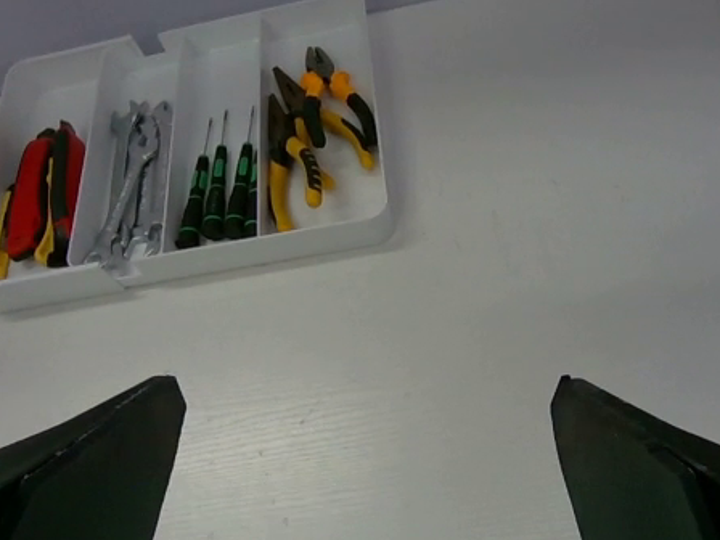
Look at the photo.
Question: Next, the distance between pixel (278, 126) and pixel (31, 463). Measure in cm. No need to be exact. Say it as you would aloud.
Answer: forty-nine centimetres

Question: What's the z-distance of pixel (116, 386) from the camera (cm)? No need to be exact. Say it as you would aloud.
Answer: forty-nine centimetres

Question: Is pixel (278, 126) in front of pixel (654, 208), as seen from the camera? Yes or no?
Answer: no

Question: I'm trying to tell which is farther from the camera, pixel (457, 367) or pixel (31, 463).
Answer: pixel (457, 367)

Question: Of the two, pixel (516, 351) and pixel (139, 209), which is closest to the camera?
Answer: pixel (516, 351)

